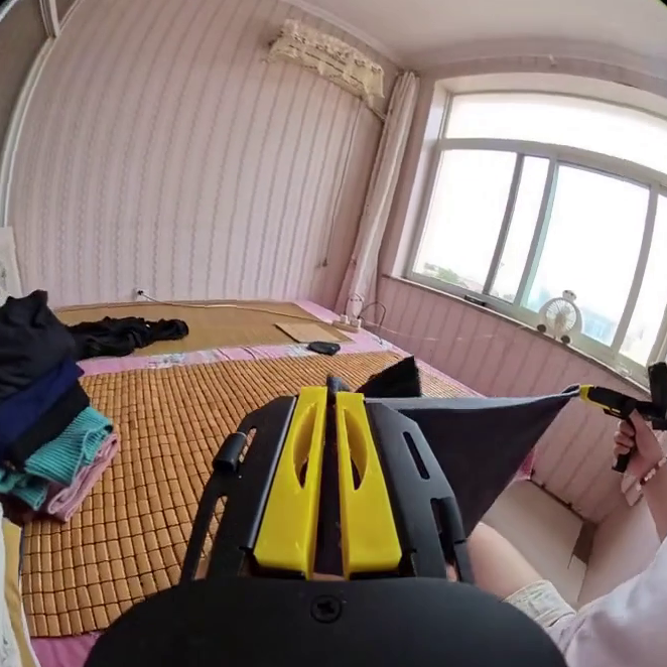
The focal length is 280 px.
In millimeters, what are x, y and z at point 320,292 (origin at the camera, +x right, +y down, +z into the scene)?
(-110, -360, 2505)

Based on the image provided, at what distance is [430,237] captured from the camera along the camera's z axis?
2258mm

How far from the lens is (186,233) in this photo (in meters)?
1.71

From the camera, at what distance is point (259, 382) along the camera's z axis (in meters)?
0.95

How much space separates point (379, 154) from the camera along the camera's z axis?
2239 mm

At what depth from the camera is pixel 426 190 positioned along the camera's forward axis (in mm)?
2228

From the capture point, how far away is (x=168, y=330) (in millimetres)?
1158

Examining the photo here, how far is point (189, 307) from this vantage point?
5.330 ft

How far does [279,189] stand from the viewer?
6.499 ft

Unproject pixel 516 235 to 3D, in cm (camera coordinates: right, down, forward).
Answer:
(124.8, -73.1, 169.9)

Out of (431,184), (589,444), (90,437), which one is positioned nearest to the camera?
(90,437)

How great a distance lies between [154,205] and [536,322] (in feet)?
8.16

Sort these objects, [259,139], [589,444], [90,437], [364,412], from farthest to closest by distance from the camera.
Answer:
[259,139]
[589,444]
[90,437]
[364,412]

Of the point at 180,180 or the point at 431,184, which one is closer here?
the point at 180,180

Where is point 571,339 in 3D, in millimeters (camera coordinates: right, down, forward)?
(1373, -32, 1305)

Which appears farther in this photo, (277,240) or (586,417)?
(277,240)

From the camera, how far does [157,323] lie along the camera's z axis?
1179 mm

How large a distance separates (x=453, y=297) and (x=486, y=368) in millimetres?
539

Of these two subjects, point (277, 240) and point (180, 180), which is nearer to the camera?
point (180, 180)

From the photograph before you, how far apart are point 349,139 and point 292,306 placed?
1.51m

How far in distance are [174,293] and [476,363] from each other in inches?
82.61

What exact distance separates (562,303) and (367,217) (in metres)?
1.62

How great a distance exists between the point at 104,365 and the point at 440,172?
8.596 feet
